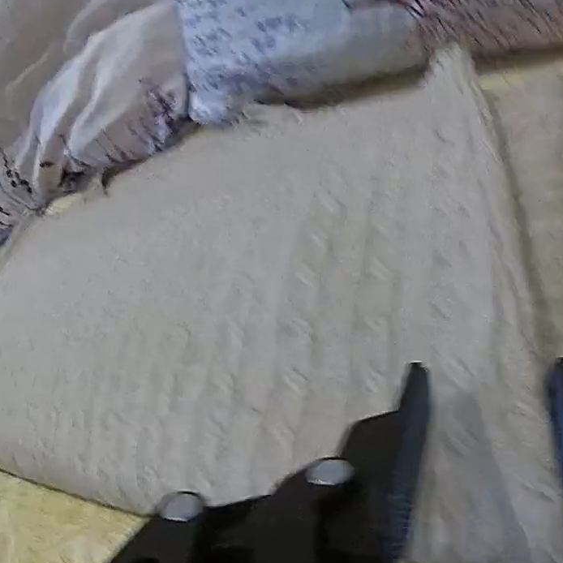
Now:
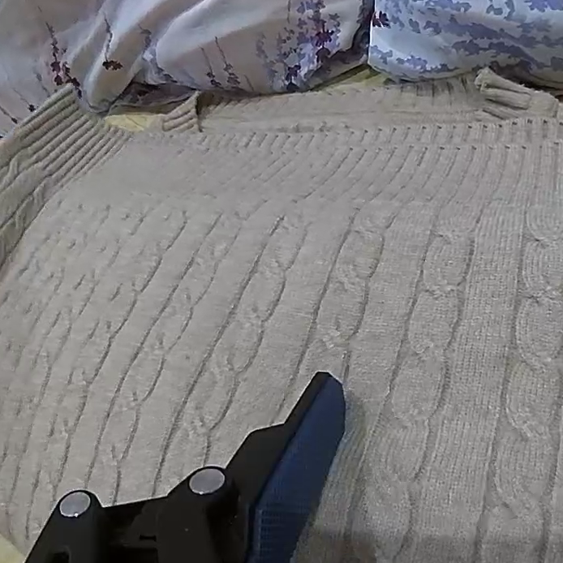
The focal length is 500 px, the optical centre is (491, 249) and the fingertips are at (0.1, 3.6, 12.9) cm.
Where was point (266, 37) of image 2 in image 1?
[132, 120]
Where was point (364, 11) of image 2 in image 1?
[186, 84]
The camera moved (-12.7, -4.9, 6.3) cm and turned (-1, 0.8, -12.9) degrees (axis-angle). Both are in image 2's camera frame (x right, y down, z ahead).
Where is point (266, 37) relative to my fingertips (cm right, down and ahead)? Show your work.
In image 1: (132, 120)
Lens distortion: too large to triangulate
Depth by eye ≈ 22.8 cm
Right of the camera ≈ -11.9 cm
Down from the camera ≈ -11.2 cm
From the fingertips = (right, down, depth) - fingertips = (-11.9, -11.2, 22.8) - (0.1, 3.6, 12.9) = (-12.0, -14.8, 9.9) cm
Would the fingertips close on that exact spot? no
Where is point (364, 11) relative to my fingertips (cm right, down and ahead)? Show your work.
In image 1: (186, 84)
Lens distortion: too large to triangulate
Depth by eye ≈ 23.8 cm
Right of the camera ≈ -6.8 cm
Down from the camera ≈ -12.6 cm
From the fingertips = (right, down, depth) - fingertips = (-6.8, -12.6, 23.8) - (0.1, 3.6, 12.9) = (-6.9, -16.2, 10.9) cm
Would the fingertips close on that exact spot? no
